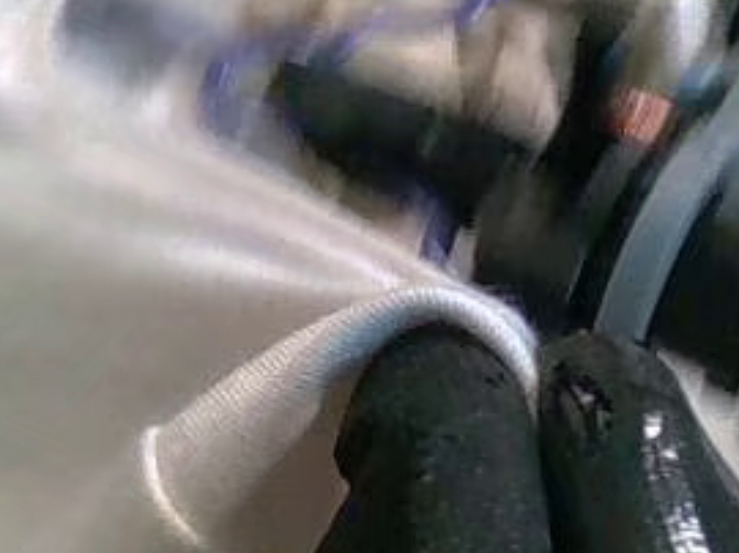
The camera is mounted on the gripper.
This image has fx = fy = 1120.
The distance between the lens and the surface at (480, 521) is 66 mm.
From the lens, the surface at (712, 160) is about 234 mm away.
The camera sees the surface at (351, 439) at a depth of 79 mm.
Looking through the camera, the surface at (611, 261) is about 227 mm away.
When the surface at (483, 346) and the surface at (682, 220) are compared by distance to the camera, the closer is the surface at (483, 346).
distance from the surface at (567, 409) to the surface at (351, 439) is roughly 16 mm
